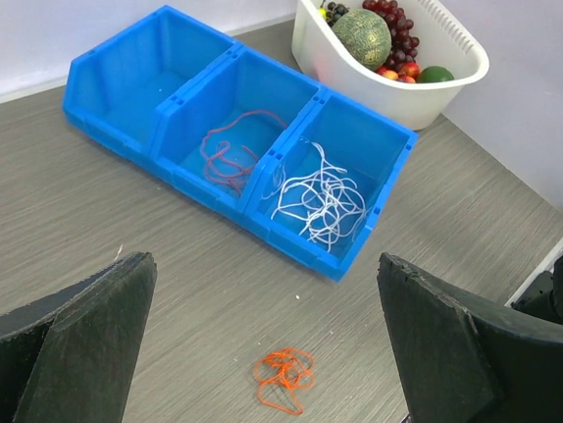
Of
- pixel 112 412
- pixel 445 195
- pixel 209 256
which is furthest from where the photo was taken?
pixel 445 195

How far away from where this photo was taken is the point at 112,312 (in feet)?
0.35

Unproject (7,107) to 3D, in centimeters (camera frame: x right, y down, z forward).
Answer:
(-42.1, -16.0, 57.9)

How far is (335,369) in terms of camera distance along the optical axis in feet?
1.53

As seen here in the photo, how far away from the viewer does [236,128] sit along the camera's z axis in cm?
64.8

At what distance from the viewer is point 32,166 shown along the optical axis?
53.3 cm

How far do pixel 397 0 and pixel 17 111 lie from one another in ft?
2.41

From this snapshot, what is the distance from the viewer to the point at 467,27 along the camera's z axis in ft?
2.42

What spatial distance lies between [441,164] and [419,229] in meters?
0.17

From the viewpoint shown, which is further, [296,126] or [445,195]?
[445,195]

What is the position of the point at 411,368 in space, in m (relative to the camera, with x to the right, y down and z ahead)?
(0.039, 0.047, 0.115)

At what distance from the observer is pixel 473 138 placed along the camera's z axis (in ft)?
2.62

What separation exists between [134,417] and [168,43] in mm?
567

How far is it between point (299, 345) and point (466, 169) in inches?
18.55

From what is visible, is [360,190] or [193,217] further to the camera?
[360,190]

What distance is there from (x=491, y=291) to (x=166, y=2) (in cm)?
72.9

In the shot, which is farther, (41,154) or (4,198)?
(41,154)

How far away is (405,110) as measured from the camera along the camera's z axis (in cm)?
63.3

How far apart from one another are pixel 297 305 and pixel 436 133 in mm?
469

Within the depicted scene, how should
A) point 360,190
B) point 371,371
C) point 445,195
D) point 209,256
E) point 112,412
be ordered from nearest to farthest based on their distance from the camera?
point 112,412
point 371,371
point 209,256
point 360,190
point 445,195

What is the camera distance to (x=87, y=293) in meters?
0.10

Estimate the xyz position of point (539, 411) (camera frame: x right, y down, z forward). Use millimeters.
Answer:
(43, 33, 64)

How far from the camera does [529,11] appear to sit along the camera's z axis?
653 millimetres
